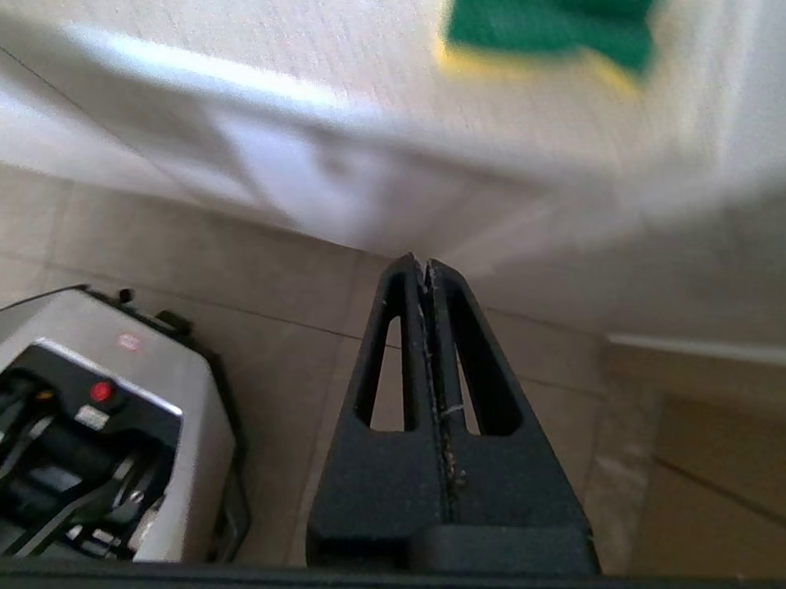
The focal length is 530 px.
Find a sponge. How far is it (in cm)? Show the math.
Location: (550, 33)
Edge pixels: (438, 46), (653, 46)
Span in the image = 653 - 438 = 215 px
Actual span: about 10.6 cm
Depth = focal length * actual span / span in the image = 530 * 10.6 / 215 = 26.1 cm
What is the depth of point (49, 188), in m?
1.028
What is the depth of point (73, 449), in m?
0.826
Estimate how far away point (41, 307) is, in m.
0.812
